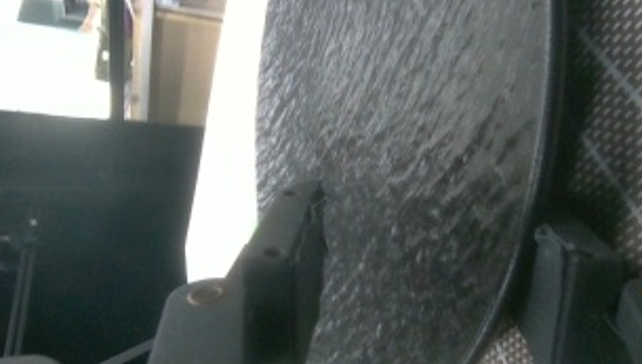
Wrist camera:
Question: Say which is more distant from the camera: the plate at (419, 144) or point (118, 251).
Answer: The more distant is point (118, 251).

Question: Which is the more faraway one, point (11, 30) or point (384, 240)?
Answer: Point (11, 30), I'd say.

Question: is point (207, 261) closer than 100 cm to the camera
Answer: Yep

